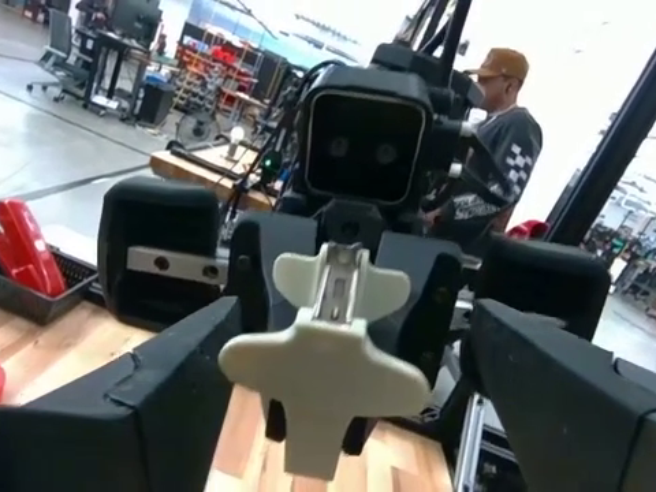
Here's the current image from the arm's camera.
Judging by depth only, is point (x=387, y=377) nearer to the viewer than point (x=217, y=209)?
yes
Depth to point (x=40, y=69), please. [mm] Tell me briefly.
5335 millimeters.
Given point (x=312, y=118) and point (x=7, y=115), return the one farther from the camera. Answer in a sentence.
My answer is point (x=7, y=115).
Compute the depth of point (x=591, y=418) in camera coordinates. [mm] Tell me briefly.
Maybe 68 millimeters.
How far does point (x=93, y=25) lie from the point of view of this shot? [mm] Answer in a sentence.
It's roughly 4870 millimeters from the lens.
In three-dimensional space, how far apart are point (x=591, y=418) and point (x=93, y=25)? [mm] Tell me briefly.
Roughly 6036 millimeters.
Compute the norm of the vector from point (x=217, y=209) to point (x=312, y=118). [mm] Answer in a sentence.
That's roughly 55 millimeters.
